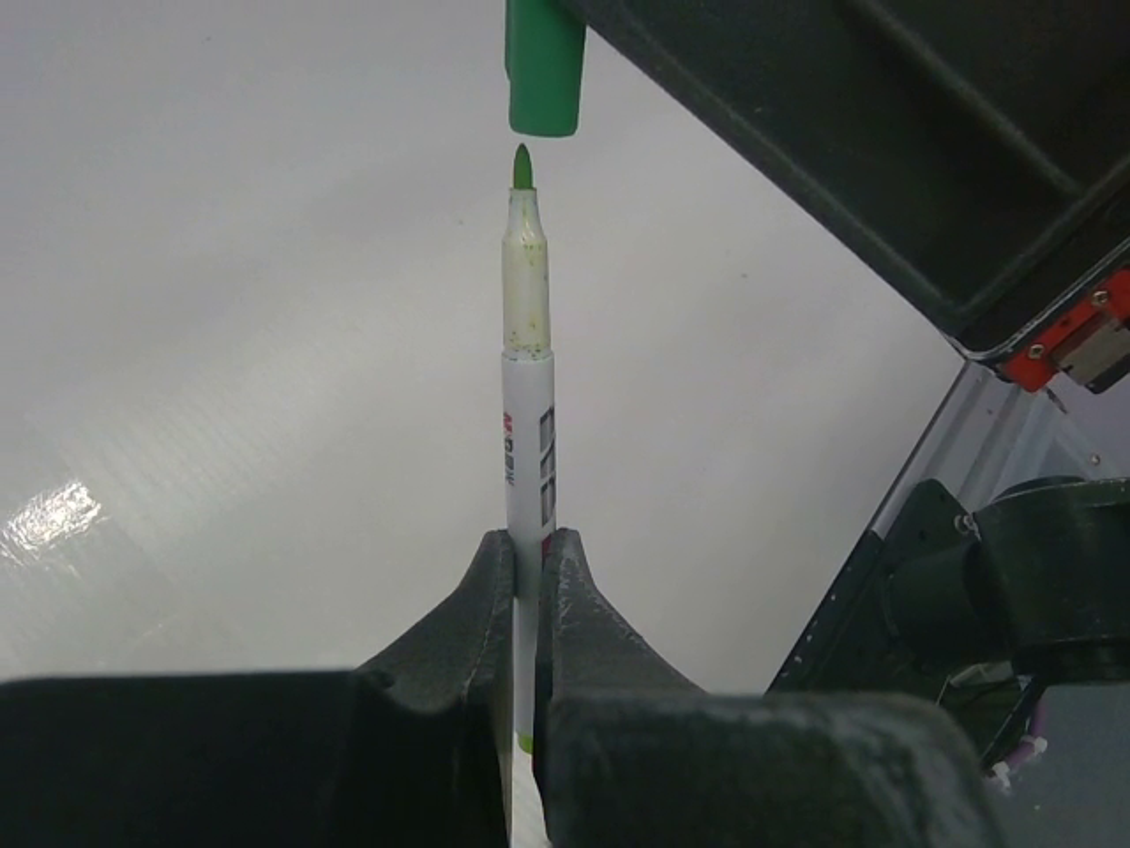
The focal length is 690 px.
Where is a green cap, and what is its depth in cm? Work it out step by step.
Location: (542, 30)
Endpoints: (505, 68), (581, 68)
Size in the image = 581 − 505 = 76 px
Physical size ≈ 1.1 cm
Distance from the camera = focal length × physical size ÷ size in the image = 690 × 1.1 ÷ 76 = 10.0 cm
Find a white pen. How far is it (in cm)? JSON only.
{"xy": [527, 357], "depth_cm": 12.4}
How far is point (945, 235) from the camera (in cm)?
10.0
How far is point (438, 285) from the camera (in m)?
0.37
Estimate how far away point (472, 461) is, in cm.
33.4
